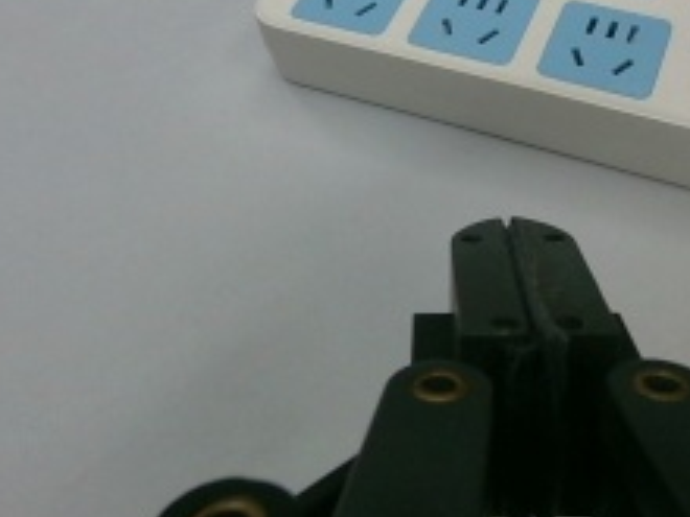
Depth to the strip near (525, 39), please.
20.3 cm.
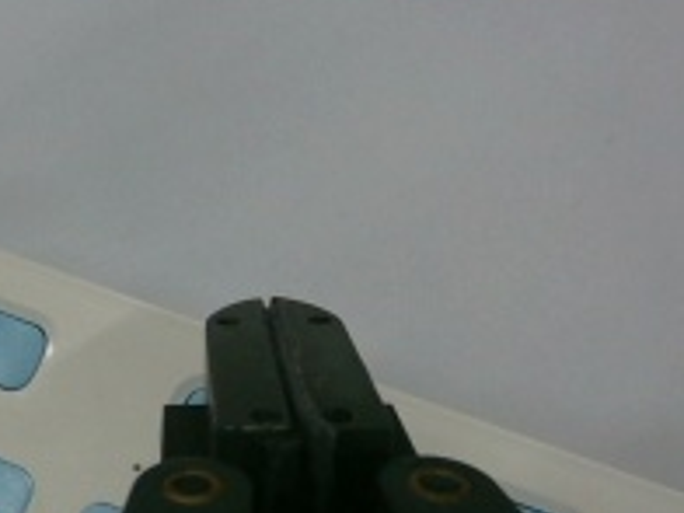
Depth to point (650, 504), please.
11.7 cm.
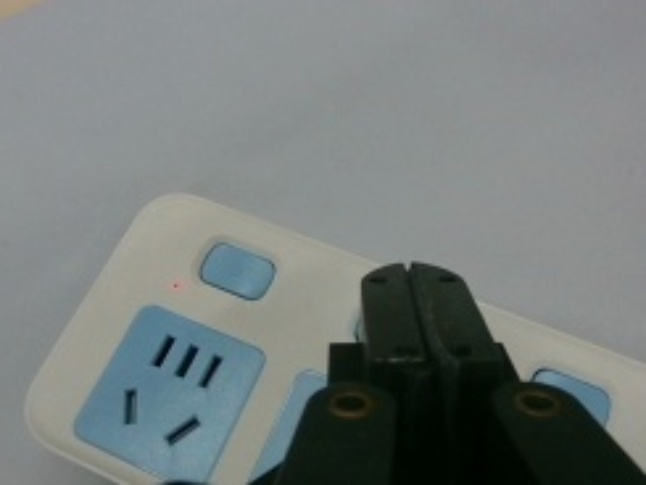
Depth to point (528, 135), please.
19.4 cm.
